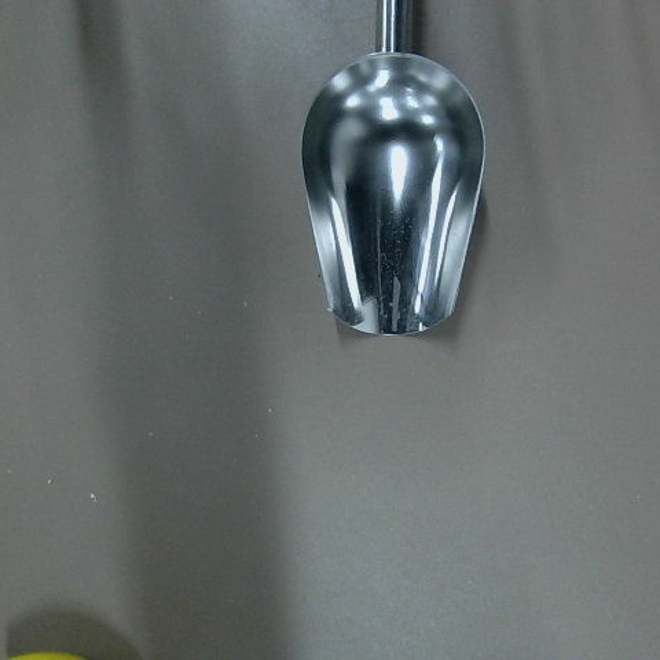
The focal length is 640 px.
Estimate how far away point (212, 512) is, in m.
0.367
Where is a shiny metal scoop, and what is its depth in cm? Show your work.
Location: (392, 138)
Endpoints: (304, 167), (481, 167)
Size in pixels = 481 - 304 = 177 px
Physical size ≈ 9.3 cm
Distance from the camera = focal length · physical size / size in pixels = 640 · 9.3 / 177 = 33.6 cm
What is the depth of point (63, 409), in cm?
36.7
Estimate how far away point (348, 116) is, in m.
0.325
